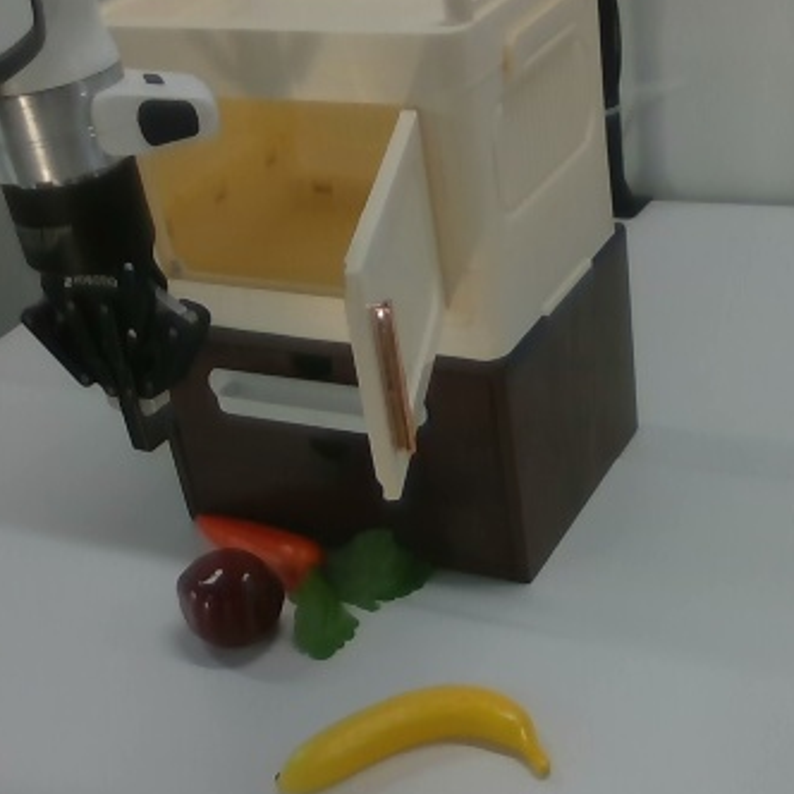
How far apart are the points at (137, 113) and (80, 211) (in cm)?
6.2
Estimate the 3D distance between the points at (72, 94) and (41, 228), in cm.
7.9
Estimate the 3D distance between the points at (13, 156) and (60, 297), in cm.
10.7
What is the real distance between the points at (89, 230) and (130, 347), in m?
0.088
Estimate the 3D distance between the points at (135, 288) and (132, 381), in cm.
6.4
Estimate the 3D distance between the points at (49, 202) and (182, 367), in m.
0.128
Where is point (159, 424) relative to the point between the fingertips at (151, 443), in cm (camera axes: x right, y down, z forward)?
0.8, -1.1, -1.7
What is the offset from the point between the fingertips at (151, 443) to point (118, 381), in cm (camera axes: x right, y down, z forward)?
-1.4, -3.6, -3.0
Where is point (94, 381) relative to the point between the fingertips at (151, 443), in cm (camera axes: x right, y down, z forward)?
-3.0, -3.7, -2.2
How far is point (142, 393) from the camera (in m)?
0.871
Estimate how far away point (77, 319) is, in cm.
84.8
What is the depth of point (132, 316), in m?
0.837
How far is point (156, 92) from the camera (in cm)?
78.1
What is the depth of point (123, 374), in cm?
86.5
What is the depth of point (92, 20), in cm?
76.5
